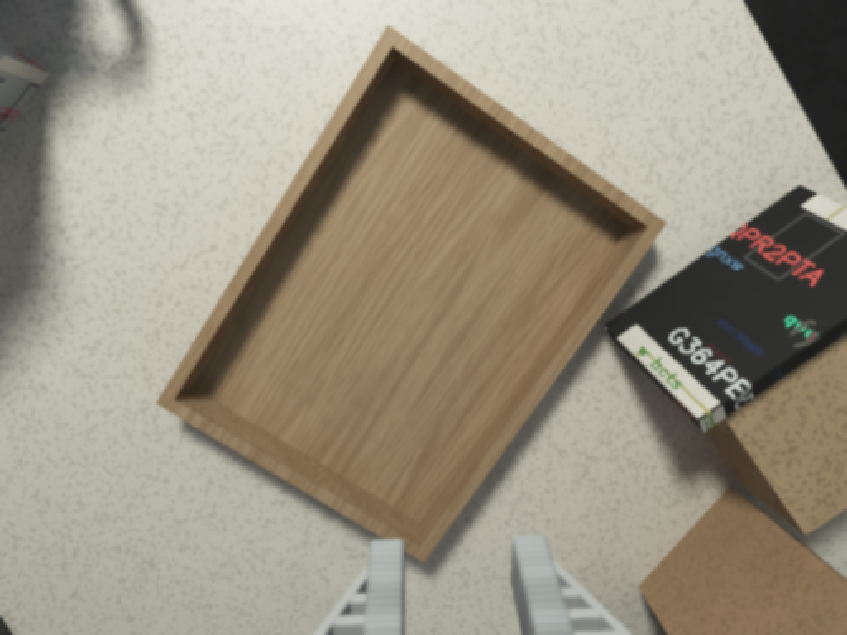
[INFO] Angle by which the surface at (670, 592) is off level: 90 degrees
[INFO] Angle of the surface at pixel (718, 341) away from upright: 34 degrees
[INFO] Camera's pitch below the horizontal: 80 degrees
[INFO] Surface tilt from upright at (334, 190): 90 degrees
